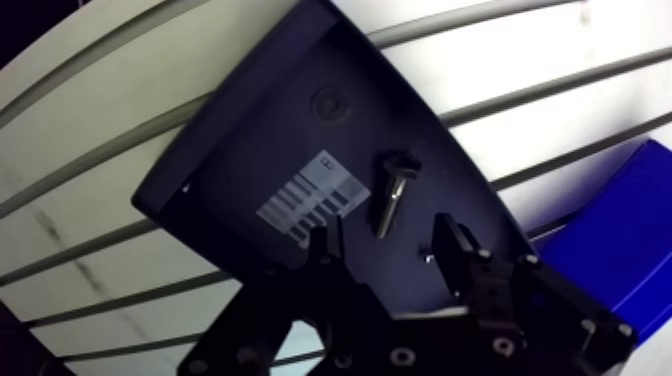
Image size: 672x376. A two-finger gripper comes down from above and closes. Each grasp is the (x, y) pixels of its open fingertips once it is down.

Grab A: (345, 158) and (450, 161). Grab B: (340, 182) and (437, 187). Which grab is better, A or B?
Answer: B

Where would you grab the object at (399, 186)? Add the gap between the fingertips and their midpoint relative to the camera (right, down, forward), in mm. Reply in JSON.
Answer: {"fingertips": [[357, 196], [416, 198]], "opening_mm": 31, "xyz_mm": [34, 3, 196]}

